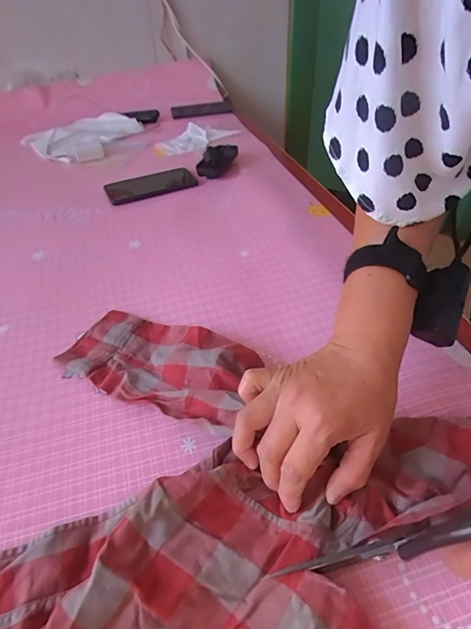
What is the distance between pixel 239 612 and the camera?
10.47 inches

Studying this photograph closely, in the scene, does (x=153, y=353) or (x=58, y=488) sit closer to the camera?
(x=58, y=488)

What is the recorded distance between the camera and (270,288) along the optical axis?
1.748ft

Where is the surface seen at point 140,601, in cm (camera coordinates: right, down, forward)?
(-5.9, 18.0, 25.9)

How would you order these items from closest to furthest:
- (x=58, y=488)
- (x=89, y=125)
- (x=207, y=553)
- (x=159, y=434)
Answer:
1. (x=207, y=553)
2. (x=58, y=488)
3. (x=159, y=434)
4. (x=89, y=125)

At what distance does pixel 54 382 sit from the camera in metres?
0.431

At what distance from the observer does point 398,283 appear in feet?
1.081

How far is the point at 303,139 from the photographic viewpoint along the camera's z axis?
1480 millimetres

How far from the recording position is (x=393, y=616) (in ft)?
0.884

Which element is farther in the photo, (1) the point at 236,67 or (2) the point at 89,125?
(1) the point at 236,67

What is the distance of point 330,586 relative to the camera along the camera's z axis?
0.264 metres

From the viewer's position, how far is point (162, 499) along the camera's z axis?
0.972 feet

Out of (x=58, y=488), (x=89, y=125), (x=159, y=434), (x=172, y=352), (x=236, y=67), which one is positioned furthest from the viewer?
(x=236, y=67)

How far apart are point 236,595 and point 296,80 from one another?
4.974 feet

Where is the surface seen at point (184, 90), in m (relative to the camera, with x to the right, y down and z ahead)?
(-0.160, -0.695, 1.283)

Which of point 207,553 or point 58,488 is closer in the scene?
point 207,553

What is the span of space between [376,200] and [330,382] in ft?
0.479

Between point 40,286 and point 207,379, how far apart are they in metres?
0.308

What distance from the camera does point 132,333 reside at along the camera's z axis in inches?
18.53

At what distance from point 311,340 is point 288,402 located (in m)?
0.173

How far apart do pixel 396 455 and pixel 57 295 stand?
0.438m

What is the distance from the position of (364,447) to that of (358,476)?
0.020m

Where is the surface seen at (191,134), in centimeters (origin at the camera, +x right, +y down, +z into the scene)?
(-10.8, -43.7, 100.5)
